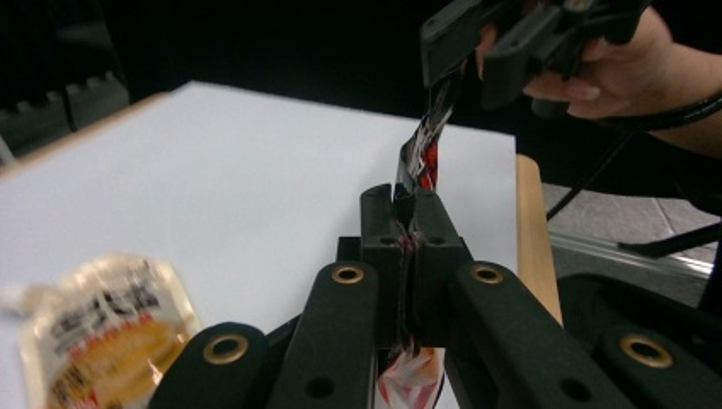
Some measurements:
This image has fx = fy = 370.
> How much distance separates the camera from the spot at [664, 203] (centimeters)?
148.5 centimeters.
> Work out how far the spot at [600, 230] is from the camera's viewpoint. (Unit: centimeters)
132.7 centimeters.
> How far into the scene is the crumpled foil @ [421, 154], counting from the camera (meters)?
0.126 meters.
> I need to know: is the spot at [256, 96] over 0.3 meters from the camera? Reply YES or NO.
YES.
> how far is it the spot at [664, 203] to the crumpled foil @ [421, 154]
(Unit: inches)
71.9 inches.
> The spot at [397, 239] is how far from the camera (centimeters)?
8.4 centimeters.
